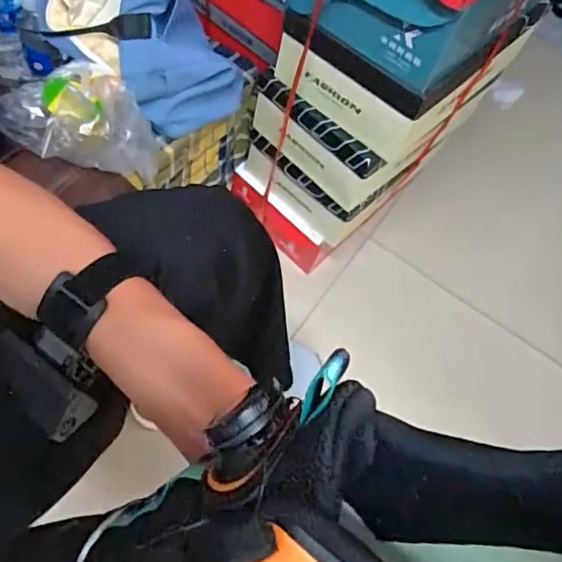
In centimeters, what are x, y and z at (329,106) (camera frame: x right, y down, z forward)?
(6.3, -23.3, 68.6)

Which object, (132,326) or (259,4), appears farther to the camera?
(259,4)

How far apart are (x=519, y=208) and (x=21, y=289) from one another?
1209 mm

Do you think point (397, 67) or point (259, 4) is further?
point (259, 4)

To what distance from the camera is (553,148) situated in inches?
50.25

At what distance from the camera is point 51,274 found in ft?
0.99

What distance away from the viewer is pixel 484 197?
4.299 ft

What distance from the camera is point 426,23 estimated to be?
1.681ft

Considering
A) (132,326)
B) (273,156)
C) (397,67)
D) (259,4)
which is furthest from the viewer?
(273,156)

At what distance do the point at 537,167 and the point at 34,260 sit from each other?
1.24 m

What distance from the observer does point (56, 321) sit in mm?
304

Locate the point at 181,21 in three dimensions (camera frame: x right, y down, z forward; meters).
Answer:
(-0.130, -0.342, 0.634)

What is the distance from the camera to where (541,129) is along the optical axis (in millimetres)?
1288

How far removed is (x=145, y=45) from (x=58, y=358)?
0.43 meters

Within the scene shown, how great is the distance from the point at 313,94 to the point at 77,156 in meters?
0.32

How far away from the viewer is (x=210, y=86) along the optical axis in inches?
25.29

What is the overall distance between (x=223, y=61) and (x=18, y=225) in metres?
0.41

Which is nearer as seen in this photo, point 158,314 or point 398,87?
point 158,314

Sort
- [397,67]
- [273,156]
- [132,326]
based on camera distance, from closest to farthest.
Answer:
[132,326], [397,67], [273,156]

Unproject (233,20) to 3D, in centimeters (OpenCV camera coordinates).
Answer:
(-7.4, -42.3, 79.2)

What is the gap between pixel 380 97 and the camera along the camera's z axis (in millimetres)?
625

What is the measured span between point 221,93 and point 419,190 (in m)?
0.78

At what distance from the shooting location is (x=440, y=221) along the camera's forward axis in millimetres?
1322
